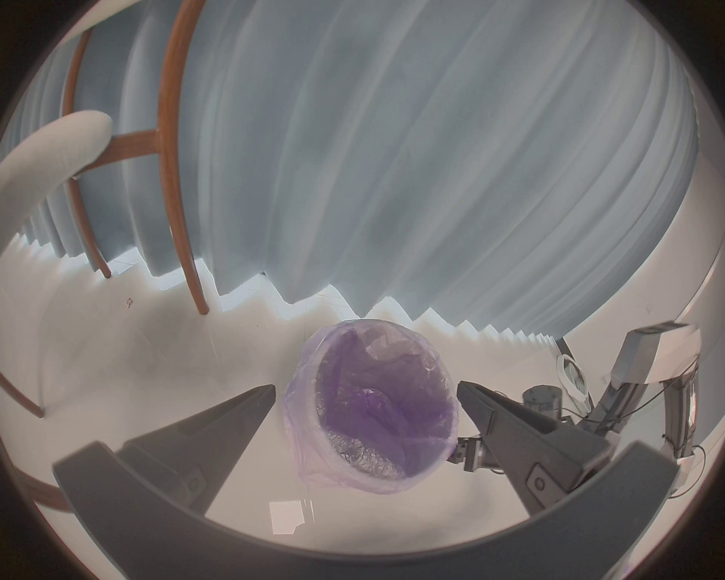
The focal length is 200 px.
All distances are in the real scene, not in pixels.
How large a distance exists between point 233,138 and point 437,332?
0.861m

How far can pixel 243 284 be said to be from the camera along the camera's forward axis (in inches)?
19.73

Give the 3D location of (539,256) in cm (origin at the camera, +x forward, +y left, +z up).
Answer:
(48.6, -56.9, 11.0)

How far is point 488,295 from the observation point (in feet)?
2.128

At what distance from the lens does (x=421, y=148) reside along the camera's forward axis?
0.307 metres

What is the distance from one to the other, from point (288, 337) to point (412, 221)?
1.332ft

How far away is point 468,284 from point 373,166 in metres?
0.503

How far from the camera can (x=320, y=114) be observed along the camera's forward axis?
0.777 ft

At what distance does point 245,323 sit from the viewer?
441mm

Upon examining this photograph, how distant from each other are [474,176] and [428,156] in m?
0.096

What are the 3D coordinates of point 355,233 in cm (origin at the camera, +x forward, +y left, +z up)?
(44.0, 1.4, 13.1)

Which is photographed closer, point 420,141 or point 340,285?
point 420,141

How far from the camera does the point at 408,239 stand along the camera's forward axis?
425mm

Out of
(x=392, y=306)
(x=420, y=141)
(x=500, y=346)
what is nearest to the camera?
(x=420, y=141)

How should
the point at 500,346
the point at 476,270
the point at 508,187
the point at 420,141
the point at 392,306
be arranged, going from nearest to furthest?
the point at 420,141 → the point at 508,187 → the point at 476,270 → the point at 392,306 → the point at 500,346

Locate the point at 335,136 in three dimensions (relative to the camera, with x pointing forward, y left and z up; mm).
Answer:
(243, 39, 230)

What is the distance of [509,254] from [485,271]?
94 mm

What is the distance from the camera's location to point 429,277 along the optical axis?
0.585 metres

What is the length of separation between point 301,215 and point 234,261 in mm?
197

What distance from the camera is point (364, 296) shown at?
54.1 centimetres

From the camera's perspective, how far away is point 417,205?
0.379 meters

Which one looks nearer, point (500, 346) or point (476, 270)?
point (476, 270)
